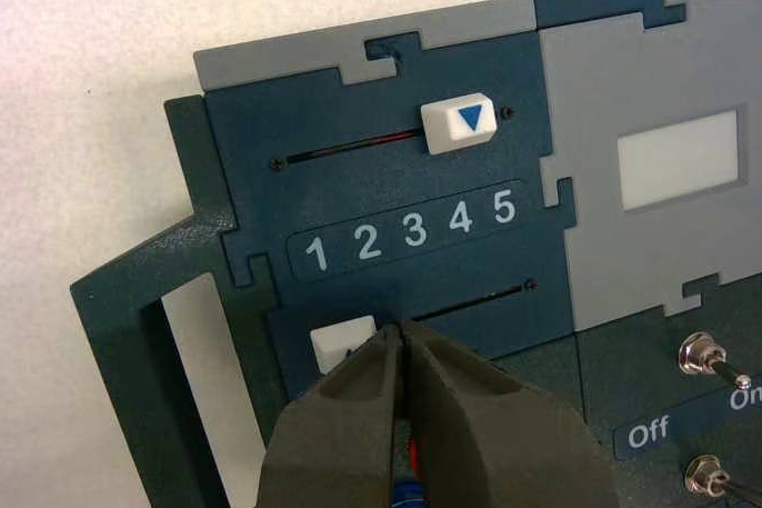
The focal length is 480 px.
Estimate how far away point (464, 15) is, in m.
0.14
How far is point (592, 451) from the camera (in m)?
0.07
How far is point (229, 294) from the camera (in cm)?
13.7
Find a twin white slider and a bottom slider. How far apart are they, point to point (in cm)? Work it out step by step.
Twin white slider: pixel (459, 123), depth ≈ 12.7 cm
Bottom slider: pixel (340, 344), depth ≈ 14.1 cm
Offset in the image plane ≈ 6.9 cm
Depth offset = 14.1 − 12.7 = 1.4 cm
Straight-line distance = √(offset in the image plane² + depth offset²) = √(6.9² + 1.4²) = 7.0 cm
